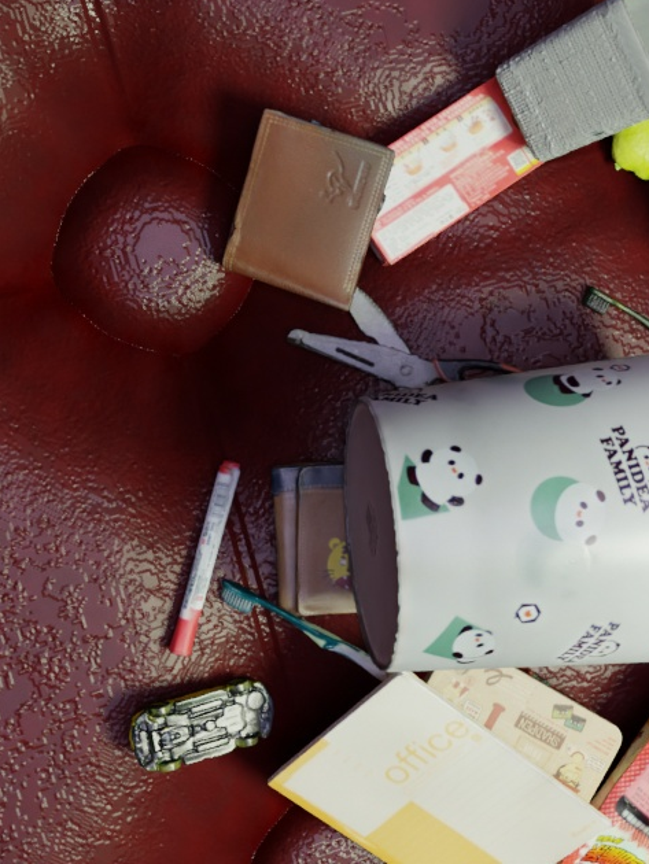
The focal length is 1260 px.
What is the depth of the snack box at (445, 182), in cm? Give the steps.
Edges: (371, 239), (523, 137)
Real size across the view ≈ 13.8 cm
Size in pixels = √((523 - 371)² + (239 - 137)²) = 183 px
Depth = focal length · real size / size in pixels = 1260 · 13.8 / 183 = 95.0 cm
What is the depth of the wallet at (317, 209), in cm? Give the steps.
Edges: (326, 127), (278, 288)
Real size across the view ≈ 12.1 cm
Size in pixels = √((326 - 278)² + (288 - 127)²) = 168 px
Depth = focal length · real size / size in pixels = 1260 · 12.1 / 168 = 90.8 cm
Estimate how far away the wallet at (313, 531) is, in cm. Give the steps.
Edges: (309, 465), (317, 615)
Real size across the view ≈ 11.2 cm
Size in pixels = √((317 - 309)² + (615 - 465)²) = 150 px
Depth = focal length · real size / size in pixels = 1260 · 11.2 / 150 = 94.1 cm
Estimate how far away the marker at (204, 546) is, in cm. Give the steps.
Edges: (231, 461), (178, 656)
Real size across the view ≈ 14.8 cm
Size in pixels = √((231 - 178)² + (656 - 461)²) = 202 px
Depth = focal length · real size / size in pixels = 1260 · 14.8 / 202 = 92.3 cm
